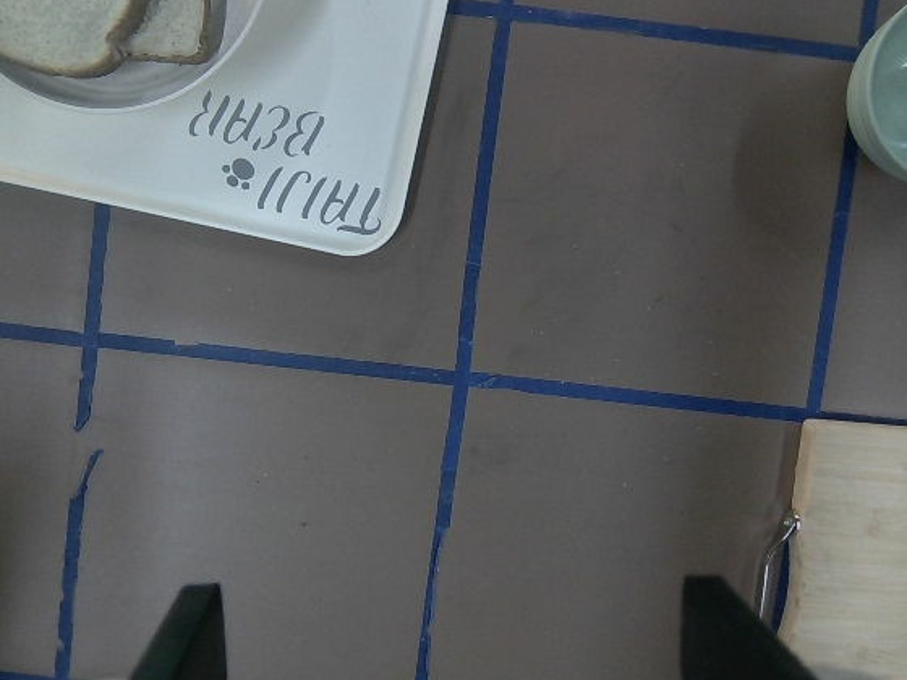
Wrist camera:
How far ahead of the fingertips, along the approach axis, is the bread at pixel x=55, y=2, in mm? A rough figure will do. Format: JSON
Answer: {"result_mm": 299}
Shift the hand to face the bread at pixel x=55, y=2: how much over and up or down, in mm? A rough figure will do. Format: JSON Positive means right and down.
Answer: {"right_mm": -207, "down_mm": -213}
